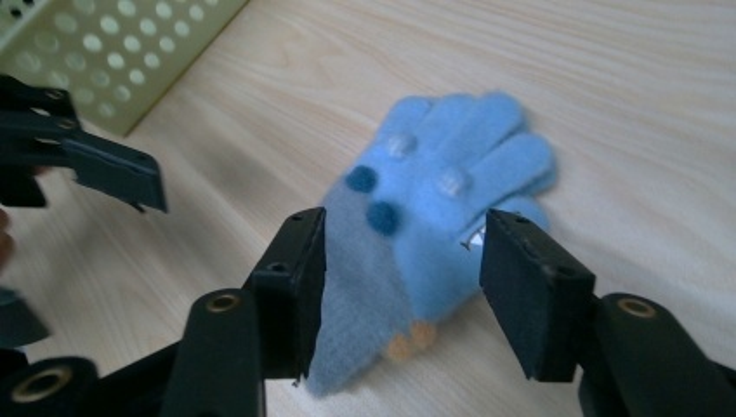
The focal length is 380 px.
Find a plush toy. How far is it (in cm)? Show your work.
Pixel: (453, 160)
Edges: (344, 178), (465, 297)
Apparent size = √((465 - 344)² + (297 - 178)²) = 170 px
Physical size ≈ 6.6 cm
Distance = focal length × physical size / apparent size = 380 × 6.6 / 170 = 14.8 cm
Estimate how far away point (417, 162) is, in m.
0.159
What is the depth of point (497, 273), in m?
0.093
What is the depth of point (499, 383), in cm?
13.4
